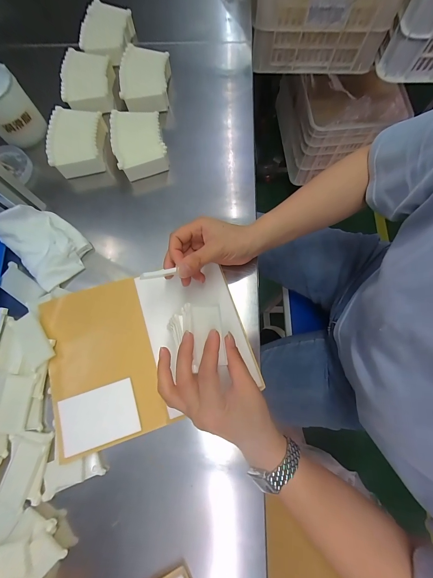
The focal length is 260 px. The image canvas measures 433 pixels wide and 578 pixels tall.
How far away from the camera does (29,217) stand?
39.9 centimetres

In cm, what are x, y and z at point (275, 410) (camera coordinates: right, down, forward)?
(11.5, 23.9, 51.2)

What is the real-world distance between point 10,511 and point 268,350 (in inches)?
18.56

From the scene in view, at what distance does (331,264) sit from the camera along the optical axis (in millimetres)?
500

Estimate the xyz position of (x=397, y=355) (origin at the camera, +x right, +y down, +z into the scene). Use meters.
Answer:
(0.178, 0.065, 0.256)

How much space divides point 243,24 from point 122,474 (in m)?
0.89

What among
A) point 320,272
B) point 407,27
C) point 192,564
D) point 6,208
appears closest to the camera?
point 192,564

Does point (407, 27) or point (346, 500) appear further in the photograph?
point (407, 27)

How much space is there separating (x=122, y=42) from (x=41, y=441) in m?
0.68

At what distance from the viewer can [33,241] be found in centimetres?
40.1

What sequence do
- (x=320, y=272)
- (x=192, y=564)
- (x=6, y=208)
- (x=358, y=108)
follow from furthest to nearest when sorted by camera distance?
(x=358, y=108), (x=320, y=272), (x=6, y=208), (x=192, y=564)

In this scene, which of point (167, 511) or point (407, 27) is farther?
point (407, 27)

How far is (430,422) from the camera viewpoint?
0.21 meters

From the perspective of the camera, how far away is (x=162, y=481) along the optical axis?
329 mm

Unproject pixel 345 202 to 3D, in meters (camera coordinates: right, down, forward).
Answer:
(0.189, -0.127, 0.382)

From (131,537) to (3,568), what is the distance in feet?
0.46

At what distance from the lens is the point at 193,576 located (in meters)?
0.30

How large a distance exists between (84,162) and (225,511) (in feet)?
1.79

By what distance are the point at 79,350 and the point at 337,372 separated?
461 millimetres

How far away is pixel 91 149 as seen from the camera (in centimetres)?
43.1

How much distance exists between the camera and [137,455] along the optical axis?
33.6cm

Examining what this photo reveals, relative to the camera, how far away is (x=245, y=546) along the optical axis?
1.007 ft

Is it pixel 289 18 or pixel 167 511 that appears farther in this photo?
pixel 289 18
